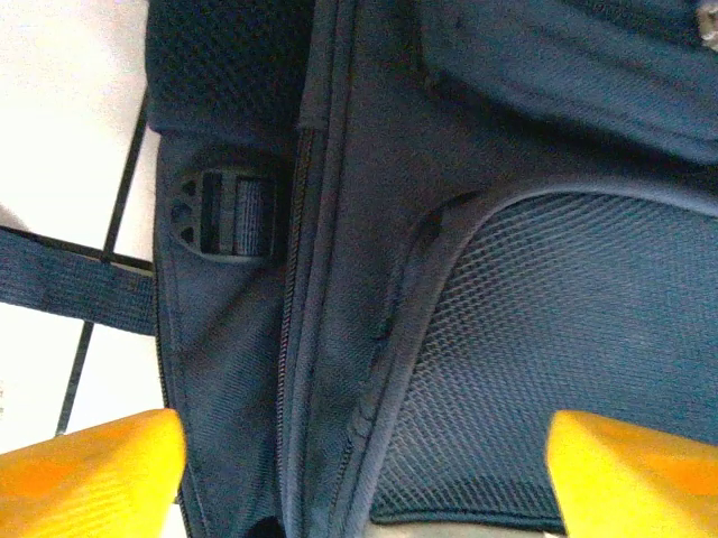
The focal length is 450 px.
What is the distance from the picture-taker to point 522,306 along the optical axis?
11.4 cm

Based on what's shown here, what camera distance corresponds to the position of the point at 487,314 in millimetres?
112

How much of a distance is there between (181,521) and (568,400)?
0.17 metres

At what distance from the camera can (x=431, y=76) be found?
0.422 ft

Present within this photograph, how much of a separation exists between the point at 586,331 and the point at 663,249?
0.107 feet

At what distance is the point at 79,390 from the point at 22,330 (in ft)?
0.10

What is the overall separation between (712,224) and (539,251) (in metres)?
0.06

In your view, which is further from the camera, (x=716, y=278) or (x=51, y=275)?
(x=51, y=275)

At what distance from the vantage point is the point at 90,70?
16.4cm

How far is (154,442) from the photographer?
8.1 centimetres

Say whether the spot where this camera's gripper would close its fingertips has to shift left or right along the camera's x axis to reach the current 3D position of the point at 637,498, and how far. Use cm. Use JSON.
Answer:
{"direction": "right", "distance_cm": 4.1}

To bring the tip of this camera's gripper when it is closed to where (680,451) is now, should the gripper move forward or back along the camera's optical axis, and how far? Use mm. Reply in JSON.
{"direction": "back", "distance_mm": 21}

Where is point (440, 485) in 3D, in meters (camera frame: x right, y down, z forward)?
(0.022, 0.056, 0.115)

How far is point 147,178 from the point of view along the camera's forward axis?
0.17 m

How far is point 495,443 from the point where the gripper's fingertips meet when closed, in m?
0.04

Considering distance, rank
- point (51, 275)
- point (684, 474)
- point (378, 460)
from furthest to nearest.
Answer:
point (51, 275), point (378, 460), point (684, 474)

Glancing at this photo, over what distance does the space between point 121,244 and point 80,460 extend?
0.407 ft

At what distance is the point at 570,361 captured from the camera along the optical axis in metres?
0.12

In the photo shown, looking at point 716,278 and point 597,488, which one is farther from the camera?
point 716,278

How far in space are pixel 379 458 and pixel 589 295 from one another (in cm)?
7.0

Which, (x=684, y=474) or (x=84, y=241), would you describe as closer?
(x=684, y=474)

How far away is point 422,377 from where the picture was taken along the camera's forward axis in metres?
0.11

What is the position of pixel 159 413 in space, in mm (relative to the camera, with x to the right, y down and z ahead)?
(-39, 28, 87)

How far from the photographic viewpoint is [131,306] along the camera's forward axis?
0.18m

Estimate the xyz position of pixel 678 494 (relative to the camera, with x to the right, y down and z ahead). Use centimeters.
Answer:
(4.4, 3.1, 6.1)

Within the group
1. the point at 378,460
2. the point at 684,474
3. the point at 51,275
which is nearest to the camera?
the point at 684,474

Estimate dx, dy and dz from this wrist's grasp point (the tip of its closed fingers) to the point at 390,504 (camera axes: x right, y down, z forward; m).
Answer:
(0.007, 0.025, 0.018)
